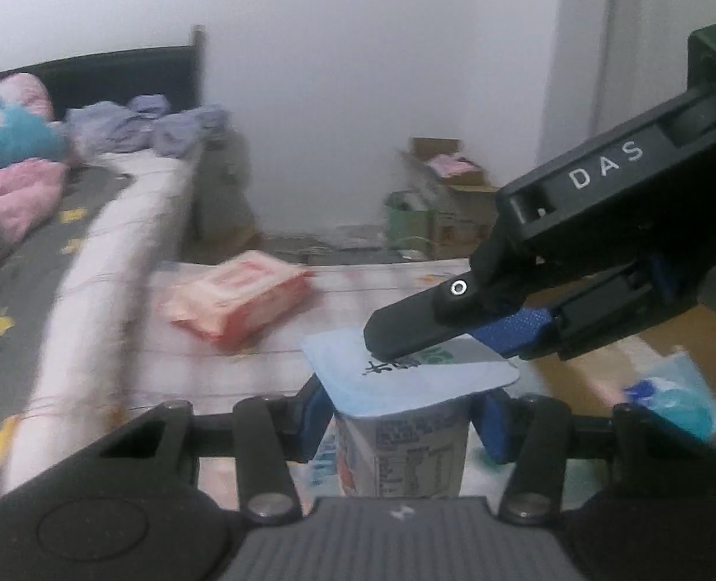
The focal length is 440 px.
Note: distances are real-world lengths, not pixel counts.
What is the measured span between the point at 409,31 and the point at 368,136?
0.54 m

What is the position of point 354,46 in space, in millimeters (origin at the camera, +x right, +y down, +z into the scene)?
(-37, -1085, 1743)

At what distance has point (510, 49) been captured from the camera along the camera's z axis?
1584 millimetres

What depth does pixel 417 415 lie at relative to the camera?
0.387 feet

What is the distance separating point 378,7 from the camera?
1667 mm

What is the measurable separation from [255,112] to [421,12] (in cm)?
89.0

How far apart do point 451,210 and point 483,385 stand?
176.5cm

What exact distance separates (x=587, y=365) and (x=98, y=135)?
1.68 meters

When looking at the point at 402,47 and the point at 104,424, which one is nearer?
the point at 104,424

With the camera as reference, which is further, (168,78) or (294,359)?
(168,78)

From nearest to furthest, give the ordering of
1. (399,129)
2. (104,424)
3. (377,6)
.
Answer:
(104,424) < (377,6) < (399,129)

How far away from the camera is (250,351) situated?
1.701 ft

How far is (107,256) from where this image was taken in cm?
59.7

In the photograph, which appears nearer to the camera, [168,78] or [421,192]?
[168,78]

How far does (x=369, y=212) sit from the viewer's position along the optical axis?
7.028 feet

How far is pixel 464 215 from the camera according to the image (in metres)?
1.82

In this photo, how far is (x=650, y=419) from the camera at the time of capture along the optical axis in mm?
77

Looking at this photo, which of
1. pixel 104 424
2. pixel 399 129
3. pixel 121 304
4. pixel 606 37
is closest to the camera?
pixel 104 424

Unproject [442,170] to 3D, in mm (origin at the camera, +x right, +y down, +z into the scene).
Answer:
(359, -517, 1821)

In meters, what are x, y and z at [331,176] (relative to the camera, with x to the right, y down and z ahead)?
(-0.131, -0.535, 2.012)

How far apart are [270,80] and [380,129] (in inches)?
22.13

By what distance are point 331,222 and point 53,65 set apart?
5.127ft

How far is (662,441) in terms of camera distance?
6.9 cm
